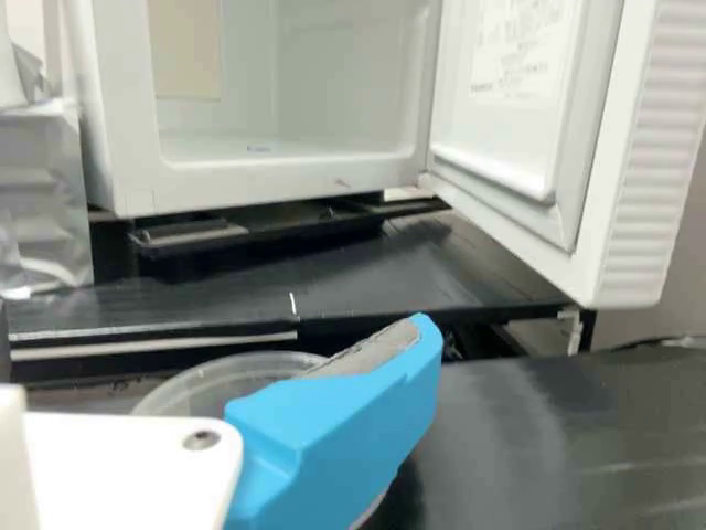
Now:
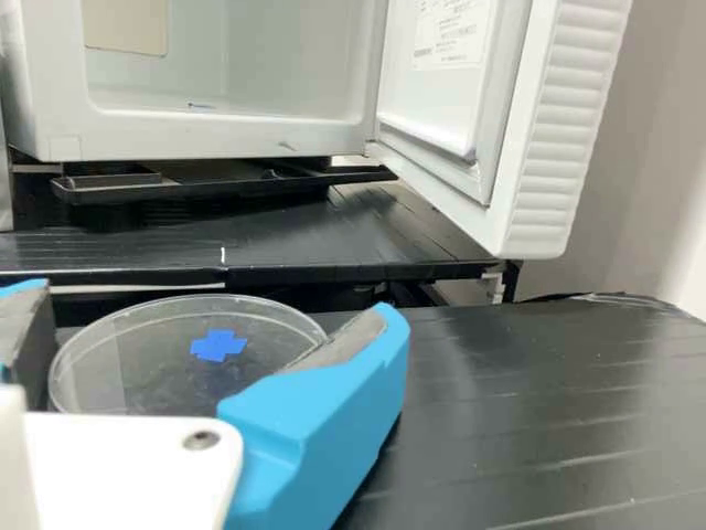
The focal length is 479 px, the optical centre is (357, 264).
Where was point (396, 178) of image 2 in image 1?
[450, 208]
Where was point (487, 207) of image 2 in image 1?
[571, 253]
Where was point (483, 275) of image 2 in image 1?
[559, 314]
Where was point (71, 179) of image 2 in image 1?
[146, 232]
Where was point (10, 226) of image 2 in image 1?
[91, 281]
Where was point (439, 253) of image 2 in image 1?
[510, 292]
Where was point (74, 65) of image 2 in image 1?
[147, 124]
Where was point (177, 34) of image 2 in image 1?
[231, 78]
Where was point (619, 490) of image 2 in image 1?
out of view
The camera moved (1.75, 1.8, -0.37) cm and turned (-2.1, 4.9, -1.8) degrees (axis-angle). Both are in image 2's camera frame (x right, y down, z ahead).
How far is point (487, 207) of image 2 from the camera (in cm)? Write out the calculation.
In image 1: (571, 253)
Lens distortion: small
Without the rotation = (571, 253) rotated by (2.1, -4.9, 1.8) degrees = (524, 242)
Shift in x = 524 - 487 = 37 px
Pixels from centre = 524 - 357 = 167 px
Depth = (focal length * move right - pixels from centre * move ahead) / shift = (479 * 1.75 - 167 * (-0.37)) / 37 = (838.25 - (-61.79)) / 37 = 900.04 / 37 = 24.3 cm
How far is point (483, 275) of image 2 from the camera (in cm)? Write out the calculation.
In image 1: (559, 314)
Lens distortion: small
Without the rotation = (559, 314) rotated by (2.1, -4.9, 1.8) degrees = (510, 300)
Shift in x = 510 - 483 = 27 px
Pixels from centre = 510 - 357 = 153 px
Depth = (focal length * move right - pixels from centre * move ahead) / shift = (479 * 1.75 - 153 * (-0.37)) / 27 = (838.25 - (-56.61)) / 27 = 894.86 / 27 = 33.1 cm
